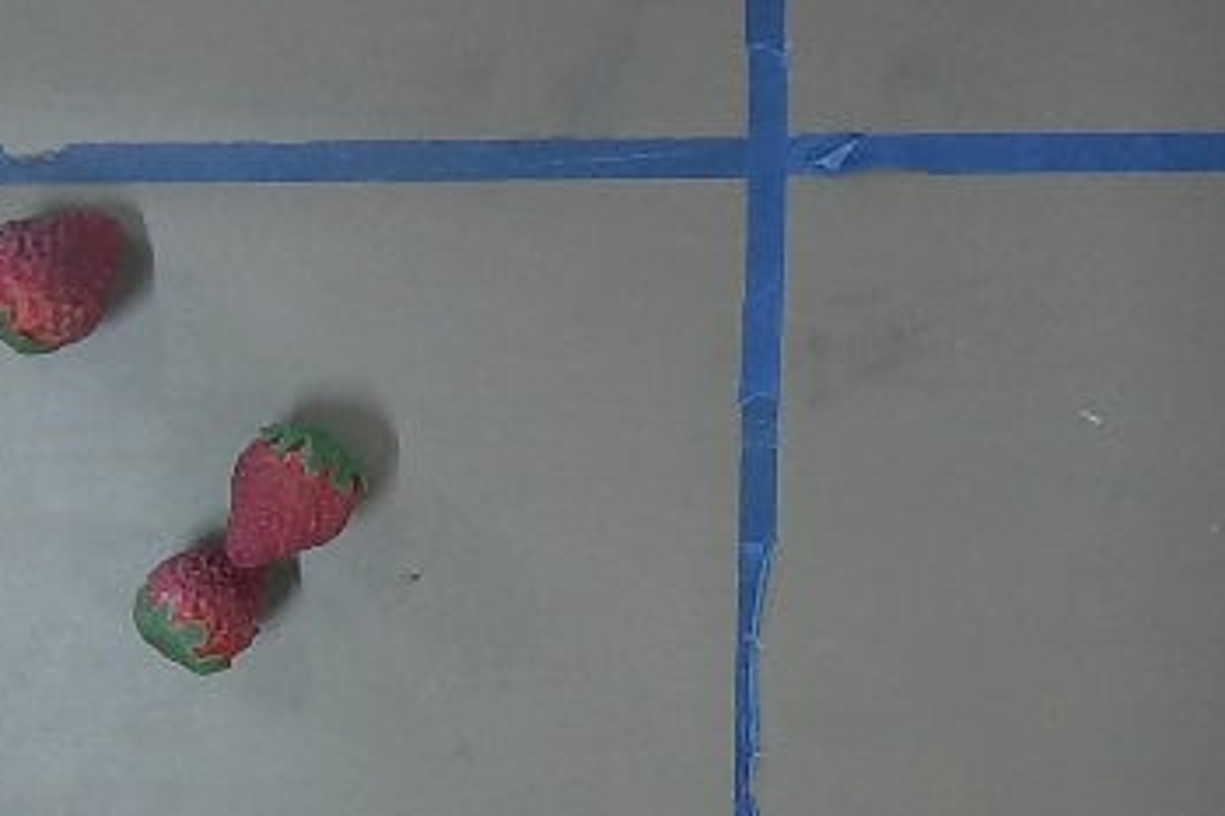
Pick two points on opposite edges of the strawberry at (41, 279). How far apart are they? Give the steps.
Physical size ~ 3.7 cm
Edge pixels: (9, 345), (76, 210)
Apparent size = sqrt((76 - 9)**2 + (345 - 210)**2) = 151 px
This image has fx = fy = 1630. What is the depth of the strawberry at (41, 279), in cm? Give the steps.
Depth = focal length * physical size / apparent size = 1630 * 3.7 / 151 = 39.9 cm
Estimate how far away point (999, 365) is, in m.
0.426
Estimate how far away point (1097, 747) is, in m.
0.457
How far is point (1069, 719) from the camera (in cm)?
45.5
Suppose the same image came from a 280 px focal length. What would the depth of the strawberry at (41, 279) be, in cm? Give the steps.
Depth = focal length * physical size / apparent size = 280 * 3.7 / 151 = 6.9 cm
